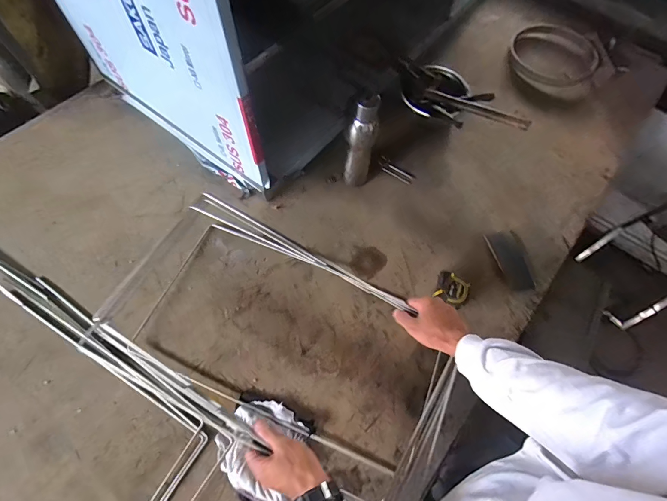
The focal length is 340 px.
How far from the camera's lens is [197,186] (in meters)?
0.812

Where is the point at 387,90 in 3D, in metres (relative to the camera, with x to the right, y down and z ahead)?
(0.147, -0.431, 0.923)

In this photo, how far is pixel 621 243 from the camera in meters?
1.684

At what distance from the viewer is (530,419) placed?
1.400ft

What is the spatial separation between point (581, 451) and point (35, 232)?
101.9 centimetres

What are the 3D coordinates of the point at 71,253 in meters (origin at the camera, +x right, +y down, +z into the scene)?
(-0.555, 0.007, 0.722)

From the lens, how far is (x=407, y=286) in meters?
0.738

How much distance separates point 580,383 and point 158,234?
2.575 ft

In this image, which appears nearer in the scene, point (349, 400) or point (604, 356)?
point (349, 400)

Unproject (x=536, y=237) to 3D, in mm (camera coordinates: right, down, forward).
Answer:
(478, -31, 802)

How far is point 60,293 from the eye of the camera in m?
0.686

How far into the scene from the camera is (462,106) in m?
0.855

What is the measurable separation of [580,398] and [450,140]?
25.74 inches

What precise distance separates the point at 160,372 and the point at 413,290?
19.85 inches

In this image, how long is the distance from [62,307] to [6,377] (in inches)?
5.59

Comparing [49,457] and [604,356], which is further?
[604,356]

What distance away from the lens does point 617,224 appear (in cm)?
163.5

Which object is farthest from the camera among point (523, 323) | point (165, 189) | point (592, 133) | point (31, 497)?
point (592, 133)

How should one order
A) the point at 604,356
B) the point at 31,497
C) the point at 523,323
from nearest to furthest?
the point at 31,497 < the point at 523,323 < the point at 604,356

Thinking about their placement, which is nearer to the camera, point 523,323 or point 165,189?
point 523,323

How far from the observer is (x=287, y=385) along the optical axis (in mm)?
637

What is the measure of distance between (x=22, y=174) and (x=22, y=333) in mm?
395

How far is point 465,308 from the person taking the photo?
2.424ft
